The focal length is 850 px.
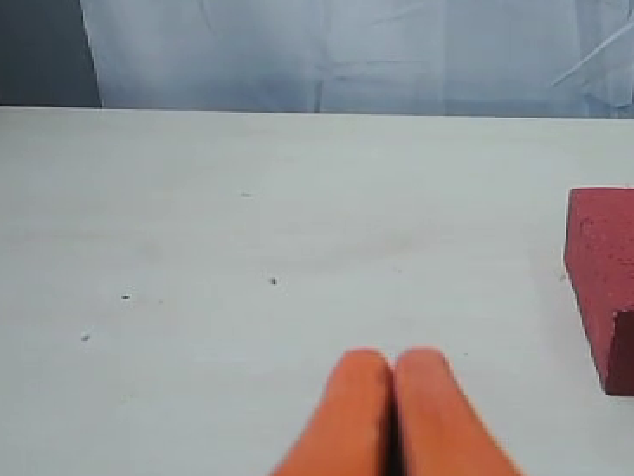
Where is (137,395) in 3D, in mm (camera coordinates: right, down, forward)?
(-84, 74, 418)

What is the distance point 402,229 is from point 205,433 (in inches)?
7.86

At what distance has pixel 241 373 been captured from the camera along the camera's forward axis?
428 mm

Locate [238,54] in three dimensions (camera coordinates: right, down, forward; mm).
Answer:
(-70, -164, 762)

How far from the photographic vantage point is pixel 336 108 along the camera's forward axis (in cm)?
77.3

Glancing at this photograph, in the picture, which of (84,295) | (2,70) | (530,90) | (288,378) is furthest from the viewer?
(2,70)

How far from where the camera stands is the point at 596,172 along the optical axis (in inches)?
23.40

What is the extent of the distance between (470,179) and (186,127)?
24.0cm

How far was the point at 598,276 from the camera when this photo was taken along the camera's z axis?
404 millimetres

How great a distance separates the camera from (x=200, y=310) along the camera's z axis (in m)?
0.47

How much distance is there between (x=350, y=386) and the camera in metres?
0.10

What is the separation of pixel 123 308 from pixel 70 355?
0.139 feet

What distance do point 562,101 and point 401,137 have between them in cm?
17.2

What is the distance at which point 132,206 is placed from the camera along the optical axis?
0.58 meters

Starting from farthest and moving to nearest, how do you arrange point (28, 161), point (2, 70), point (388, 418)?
1. point (2, 70)
2. point (28, 161)
3. point (388, 418)

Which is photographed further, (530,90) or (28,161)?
(530,90)

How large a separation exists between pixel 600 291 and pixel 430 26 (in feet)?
1.24

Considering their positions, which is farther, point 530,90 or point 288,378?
point 530,90

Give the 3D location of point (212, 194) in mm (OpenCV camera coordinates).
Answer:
(-71, -30, 590)

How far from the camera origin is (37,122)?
71.6 cm

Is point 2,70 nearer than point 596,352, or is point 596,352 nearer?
point 596,352

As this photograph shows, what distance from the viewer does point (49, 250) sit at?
0.54m

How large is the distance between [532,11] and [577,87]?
8.1cm
